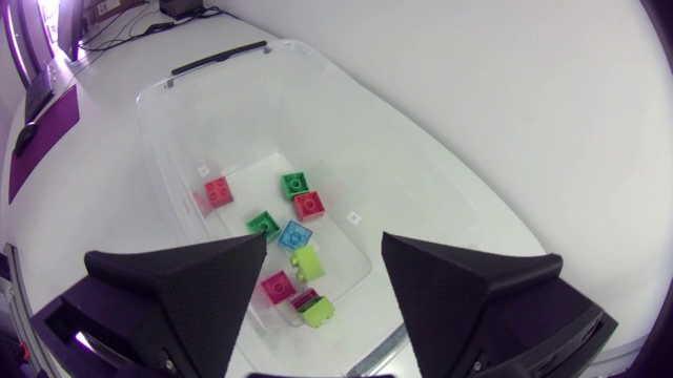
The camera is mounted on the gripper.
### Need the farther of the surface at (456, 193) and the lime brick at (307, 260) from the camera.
the lime brick at (307, 260)

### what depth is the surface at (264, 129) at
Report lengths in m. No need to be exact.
0.31 metres

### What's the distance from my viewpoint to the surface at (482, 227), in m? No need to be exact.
0.15 metres

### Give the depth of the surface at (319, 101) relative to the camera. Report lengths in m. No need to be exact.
0.25 metres

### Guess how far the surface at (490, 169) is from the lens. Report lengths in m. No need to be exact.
0.42 metres

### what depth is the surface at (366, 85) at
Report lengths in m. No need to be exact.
0.52 metres

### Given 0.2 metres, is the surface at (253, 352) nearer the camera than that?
yes

